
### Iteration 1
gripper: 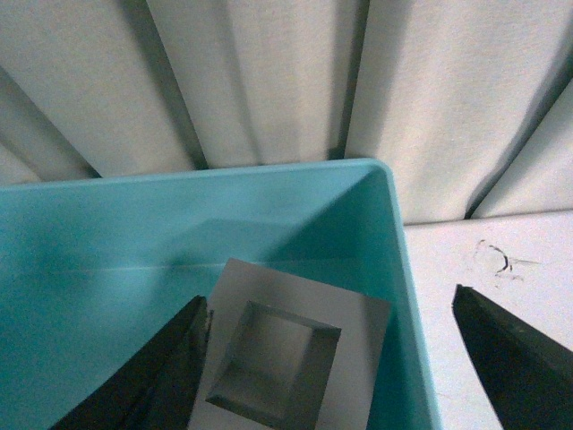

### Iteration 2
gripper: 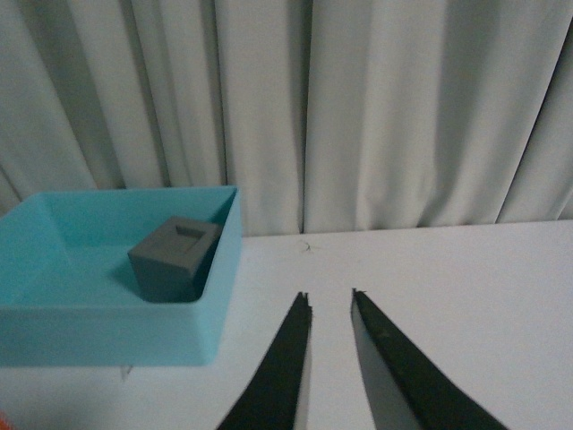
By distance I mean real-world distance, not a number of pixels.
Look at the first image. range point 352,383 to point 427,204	164 millimetres
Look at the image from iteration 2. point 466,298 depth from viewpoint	463 millimetres
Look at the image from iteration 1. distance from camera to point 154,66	170 millimetres
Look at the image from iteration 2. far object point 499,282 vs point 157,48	Point 499,282
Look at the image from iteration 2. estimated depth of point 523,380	366 millimetres
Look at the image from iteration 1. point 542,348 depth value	72 millimetres
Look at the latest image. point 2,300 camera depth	465 millimetres
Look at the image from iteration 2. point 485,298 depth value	462 millimetres
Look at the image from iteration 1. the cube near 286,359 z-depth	168 millimetres
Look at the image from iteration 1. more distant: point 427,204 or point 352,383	Point 427,204
